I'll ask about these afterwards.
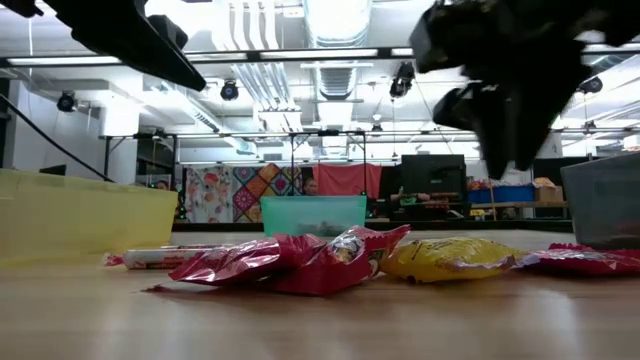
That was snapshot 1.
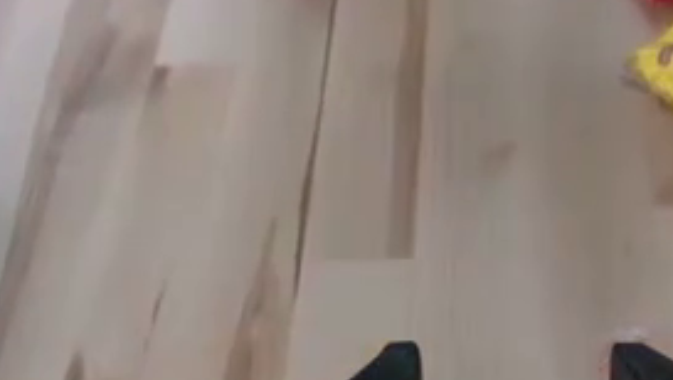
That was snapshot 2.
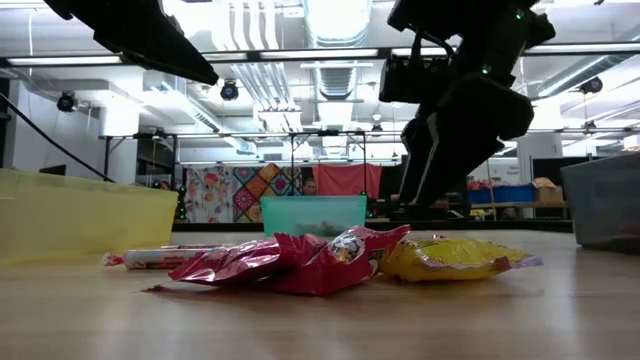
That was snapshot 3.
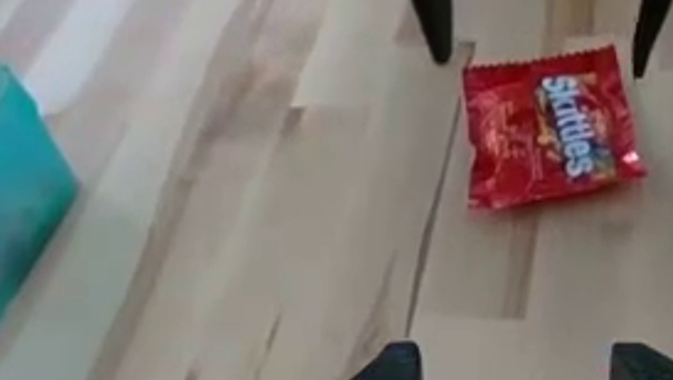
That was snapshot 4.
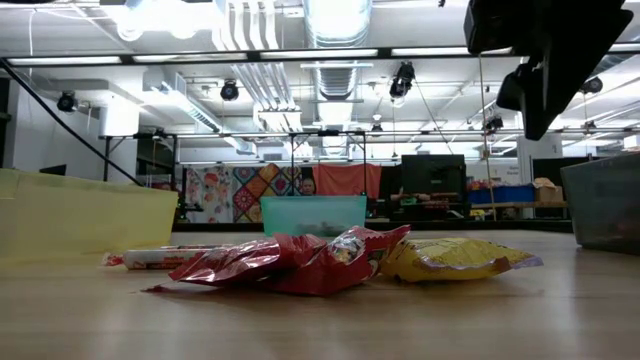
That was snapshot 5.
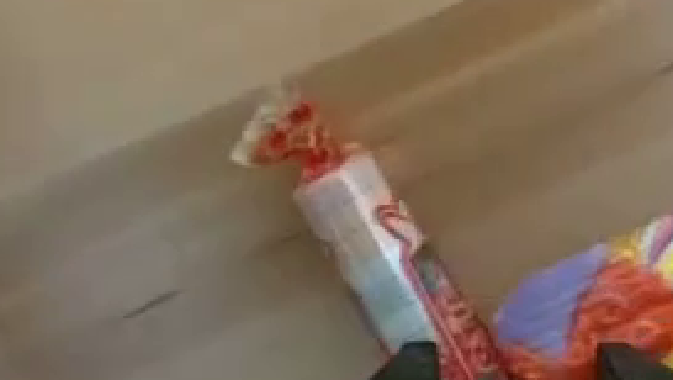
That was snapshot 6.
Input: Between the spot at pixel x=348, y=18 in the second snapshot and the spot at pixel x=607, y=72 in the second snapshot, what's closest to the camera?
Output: The spot at pixel x=607, y=72 in the second snapshot.
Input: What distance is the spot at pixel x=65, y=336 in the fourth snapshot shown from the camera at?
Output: 35.5 centimetres.
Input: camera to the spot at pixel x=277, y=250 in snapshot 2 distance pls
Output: 31.3 centimetres.
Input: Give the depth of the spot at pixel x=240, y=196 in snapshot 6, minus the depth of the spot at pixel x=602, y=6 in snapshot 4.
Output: -25.9 centimetres.
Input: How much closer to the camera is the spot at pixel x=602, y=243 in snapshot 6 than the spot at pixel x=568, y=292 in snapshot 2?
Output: 15.6 centimetres.
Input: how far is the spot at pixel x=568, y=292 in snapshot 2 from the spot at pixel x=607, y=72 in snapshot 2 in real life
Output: 10.0 centimetres.
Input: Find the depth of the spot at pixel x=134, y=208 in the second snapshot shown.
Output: 34.7 centimetres.
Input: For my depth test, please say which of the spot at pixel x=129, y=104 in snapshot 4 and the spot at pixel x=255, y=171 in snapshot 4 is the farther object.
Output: The spot at pixel x=129, y=104 in snapshot 4.
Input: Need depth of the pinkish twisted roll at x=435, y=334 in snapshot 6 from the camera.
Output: 10.7 centimetres.
